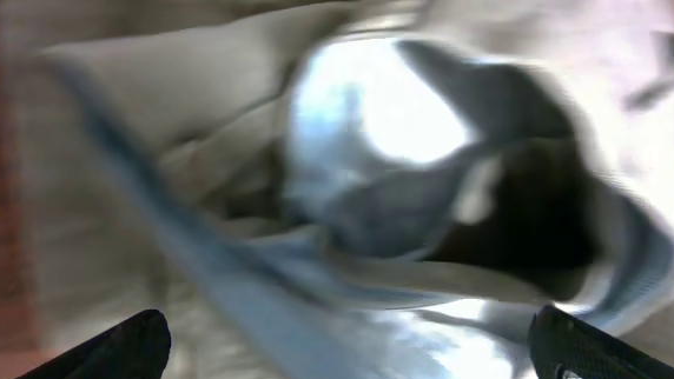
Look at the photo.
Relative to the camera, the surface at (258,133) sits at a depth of 5.6 in.
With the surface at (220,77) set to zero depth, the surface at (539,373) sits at -2.0 in.
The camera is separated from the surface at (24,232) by 4.6 in.
